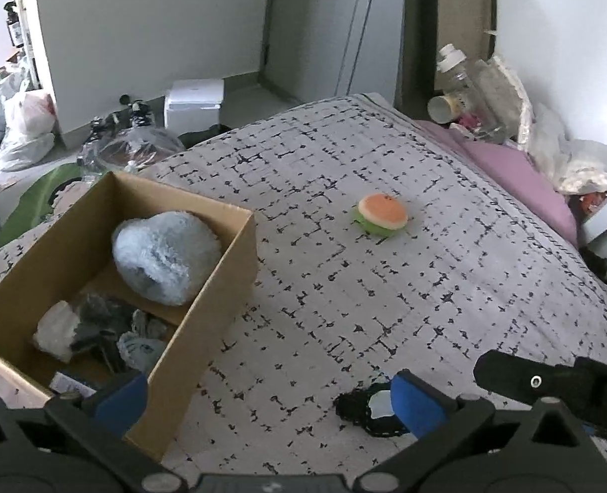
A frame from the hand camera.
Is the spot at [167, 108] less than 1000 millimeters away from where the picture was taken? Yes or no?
No
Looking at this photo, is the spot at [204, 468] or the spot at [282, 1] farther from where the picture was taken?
The spot at [282, 1]
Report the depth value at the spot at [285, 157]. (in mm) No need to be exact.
Approx. 492 millimeters
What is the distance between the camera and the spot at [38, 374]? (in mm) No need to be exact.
Approx. 245 millimeters
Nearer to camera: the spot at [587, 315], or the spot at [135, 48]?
The spot at [587, 315]
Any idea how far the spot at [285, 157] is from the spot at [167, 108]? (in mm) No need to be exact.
Approx. 900 millimeters
